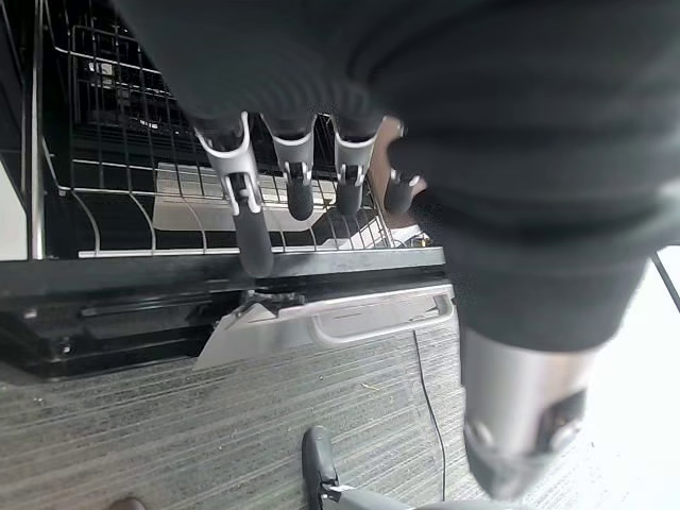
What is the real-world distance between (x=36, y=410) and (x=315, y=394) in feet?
1.57

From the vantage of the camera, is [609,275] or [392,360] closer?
[609,275]

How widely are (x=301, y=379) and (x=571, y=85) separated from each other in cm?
76.1

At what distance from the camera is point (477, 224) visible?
0.203ft

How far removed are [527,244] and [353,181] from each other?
12.2 cm

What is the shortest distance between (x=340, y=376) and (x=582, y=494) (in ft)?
3.03

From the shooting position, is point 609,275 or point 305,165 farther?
point 305,165

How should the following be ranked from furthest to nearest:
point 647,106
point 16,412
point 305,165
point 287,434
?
point 287,434 > point 16,412 > point 305,165 > point 647,106

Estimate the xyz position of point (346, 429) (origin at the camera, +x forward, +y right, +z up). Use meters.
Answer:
(0.758, -0.002, -0.353)

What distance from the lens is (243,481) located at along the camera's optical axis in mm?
625

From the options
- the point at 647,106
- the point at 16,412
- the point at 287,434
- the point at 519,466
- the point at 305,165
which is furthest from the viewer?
the point at 287,434

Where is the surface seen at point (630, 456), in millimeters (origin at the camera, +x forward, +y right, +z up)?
(1242, 1057, -681)

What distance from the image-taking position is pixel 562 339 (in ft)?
0.21

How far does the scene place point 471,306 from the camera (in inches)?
2.87

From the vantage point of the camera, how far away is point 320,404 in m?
0.75

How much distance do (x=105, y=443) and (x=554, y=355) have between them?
705mm

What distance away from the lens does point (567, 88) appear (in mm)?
45

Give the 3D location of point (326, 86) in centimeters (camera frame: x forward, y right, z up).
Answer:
(6.5, -0.4, 3.7)

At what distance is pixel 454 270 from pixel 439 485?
93.6 centimetres

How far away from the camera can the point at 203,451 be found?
0.61m

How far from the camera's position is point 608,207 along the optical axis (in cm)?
5.2

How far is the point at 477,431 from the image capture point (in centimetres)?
8.2

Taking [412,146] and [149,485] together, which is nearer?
[412,146]
